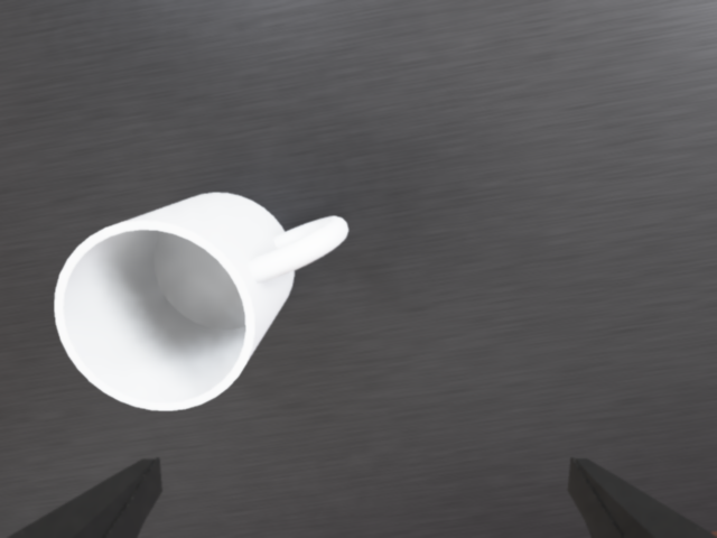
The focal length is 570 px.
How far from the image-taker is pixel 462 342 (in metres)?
0.295

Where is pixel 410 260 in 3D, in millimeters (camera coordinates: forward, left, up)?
(286, -27, 4)

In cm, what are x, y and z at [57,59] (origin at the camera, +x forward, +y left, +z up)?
(27.3, 14.1, 9.8)

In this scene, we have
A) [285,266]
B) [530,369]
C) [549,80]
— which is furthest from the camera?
[530,369]

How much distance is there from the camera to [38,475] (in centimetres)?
33.1

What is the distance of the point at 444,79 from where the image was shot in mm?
264

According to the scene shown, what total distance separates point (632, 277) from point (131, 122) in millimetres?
259

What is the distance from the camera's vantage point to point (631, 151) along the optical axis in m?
0.266

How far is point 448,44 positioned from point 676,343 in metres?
0.192

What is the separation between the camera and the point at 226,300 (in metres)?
0.293

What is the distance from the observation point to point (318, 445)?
315 mm

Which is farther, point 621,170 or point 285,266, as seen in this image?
point 621,170

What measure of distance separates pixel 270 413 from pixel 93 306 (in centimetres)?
11.7

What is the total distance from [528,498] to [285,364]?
0.157m

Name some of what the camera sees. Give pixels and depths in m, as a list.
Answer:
- mug (179,297): 0.295 m

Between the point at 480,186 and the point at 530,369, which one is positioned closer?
the point at 480,186

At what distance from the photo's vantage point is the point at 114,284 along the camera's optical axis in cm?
25.1

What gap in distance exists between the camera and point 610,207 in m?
0.273
